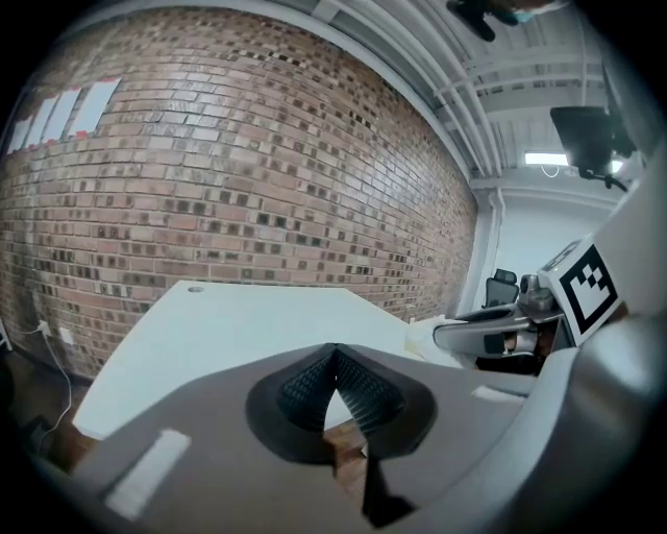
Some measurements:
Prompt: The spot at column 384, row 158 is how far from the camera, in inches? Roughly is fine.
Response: 35 in.

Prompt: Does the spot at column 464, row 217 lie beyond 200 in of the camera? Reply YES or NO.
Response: NO.

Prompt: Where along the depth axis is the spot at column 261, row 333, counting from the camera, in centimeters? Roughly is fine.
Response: 34 cm.

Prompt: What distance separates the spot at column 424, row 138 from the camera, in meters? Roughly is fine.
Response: 1.09 m.

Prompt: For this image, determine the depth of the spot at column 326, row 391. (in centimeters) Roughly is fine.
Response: 9 cm.

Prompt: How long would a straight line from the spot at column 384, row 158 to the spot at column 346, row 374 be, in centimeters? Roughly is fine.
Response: 116 cm.

